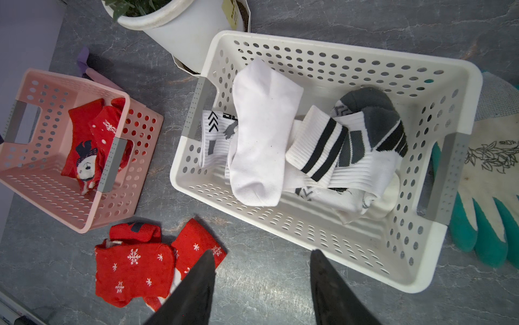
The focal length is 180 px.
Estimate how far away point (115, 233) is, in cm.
33.5
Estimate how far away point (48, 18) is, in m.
0.49
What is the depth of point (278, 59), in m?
0.25
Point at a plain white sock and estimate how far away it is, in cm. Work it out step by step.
Position in the image: (267, 95)
Endpoints: (243, 203), (271, 69)
Size in pixels = √((271 - 243)² + (203 - 69)²) = 137 px
Physical size ≈ 16.1 cm
Distance from the camera = focal length × physical size / size in pixels = 180 × 16.1 / 137 = 21.2 cm
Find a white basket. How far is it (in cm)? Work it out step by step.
Position in the image: (392, 248)
Endpoints: (191, 104), (457, 183)
Size in pixels = √((457 - 191)² + (183 - 104)²) = 277 px
Physical size ≈ 29.3 cm
Distance from the camera = focal length × physical size / size in pixels = 180 × 29.3 / 277 = 19.0 cm
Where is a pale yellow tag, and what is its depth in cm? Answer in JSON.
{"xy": [229, 12], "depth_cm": 26.3}
